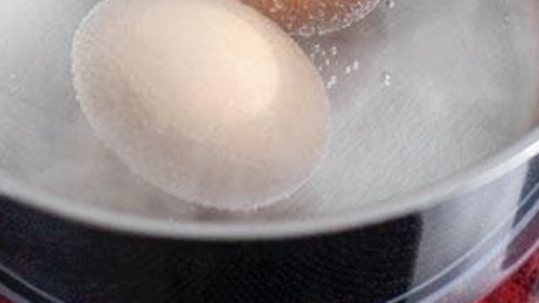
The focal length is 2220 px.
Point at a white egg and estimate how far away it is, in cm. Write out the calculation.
Location: (202, 96)
Edges: (83, 24), (314, 166)
Apparent size = √((314 - 83)² + (166 - 24)²) = 271 px
Real size ≈ 5.3 cm
Distance = focal length · real size / apparent size = 2220 · 5.3 / 271 = 43.4 cm
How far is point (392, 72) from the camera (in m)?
0.477
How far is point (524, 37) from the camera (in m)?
0.487
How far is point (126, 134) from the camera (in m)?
0.430
